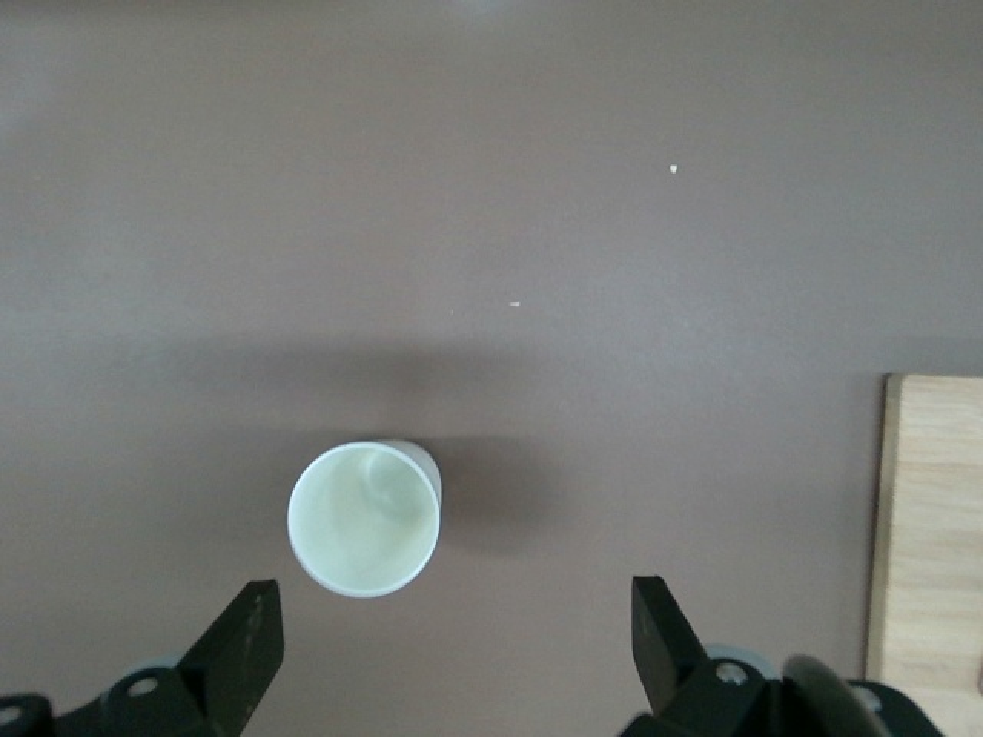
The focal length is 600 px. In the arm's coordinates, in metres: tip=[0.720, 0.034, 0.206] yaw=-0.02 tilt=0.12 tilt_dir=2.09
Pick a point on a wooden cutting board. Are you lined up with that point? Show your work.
Wooden cutting board: pixel (926, 598)
Going straight down, the gripper lands at: (496, 463)
Offset right in the image ~ 0.254 m
Offset up in the image ~ -0.081 m
Image right, in the arm's axes = (cos(yaw), sin(yaw)) = (cos(-0.02), sin(-0.02)) = (1.000, -0.020)
Image up, in the arm's axes = (-sin(yaw), cos(yaw)) = (0.020, 1.000)
Move = offset right * image right + offset up * image up = 0.254 * (1.000, -0.020) + (-0.081) * (0.020, 1.000) = (0.252, -0.086) m
Goal = tip + move = (0.720, 0.034) + (0.252, -0.086) = (0.972, -0.052) m
Distance to move = sqrt(0.252**2 + (-0.086)**2) = 0.266 m
Lined up (within 0.02 m)? 0.266 >= 0.02, so no
